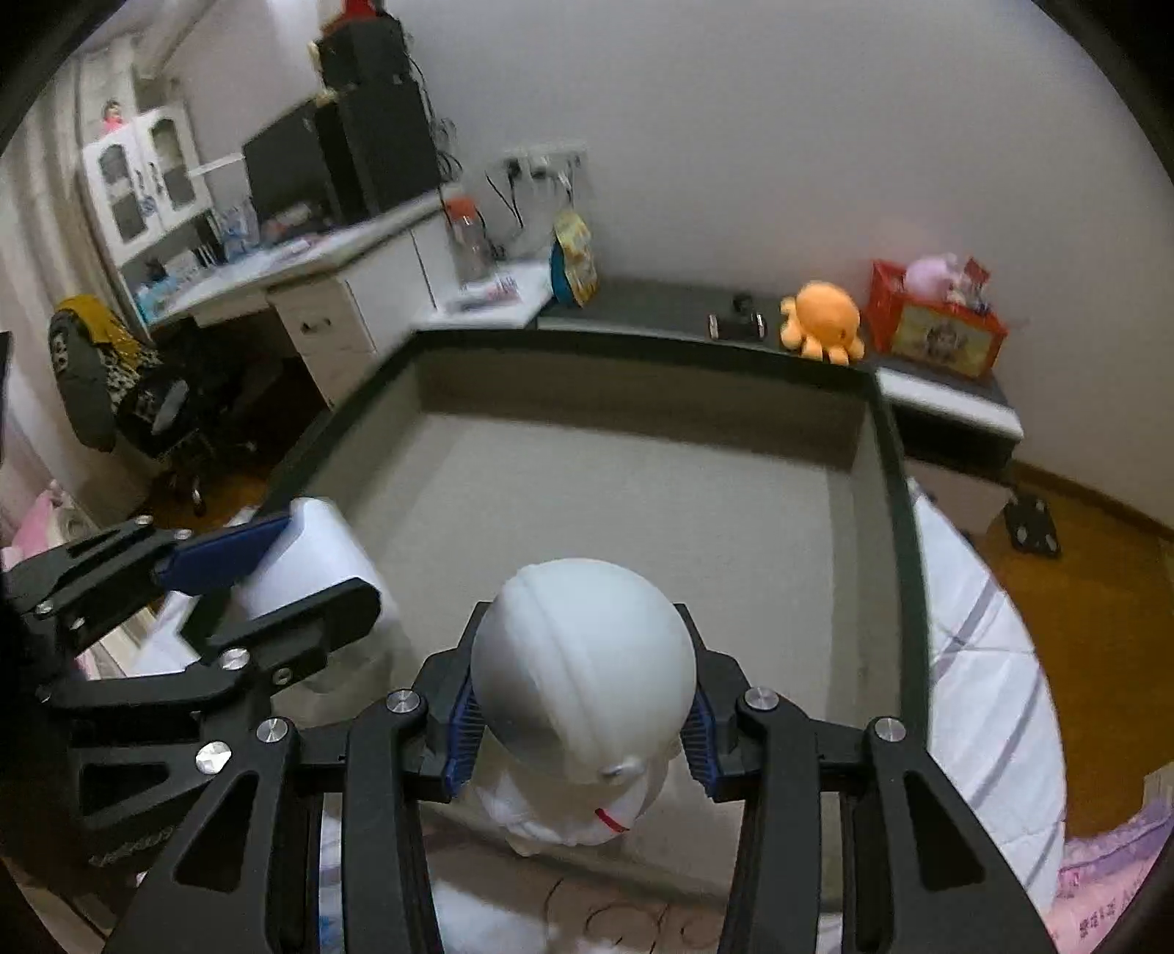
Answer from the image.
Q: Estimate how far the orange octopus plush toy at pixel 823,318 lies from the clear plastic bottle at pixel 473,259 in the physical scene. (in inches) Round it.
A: 35
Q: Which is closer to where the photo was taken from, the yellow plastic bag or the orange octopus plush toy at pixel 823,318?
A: orange octopus plush toy
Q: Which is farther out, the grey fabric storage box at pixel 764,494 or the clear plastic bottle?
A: clear plastic bottle
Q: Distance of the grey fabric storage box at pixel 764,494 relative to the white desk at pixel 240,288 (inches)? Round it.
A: 52
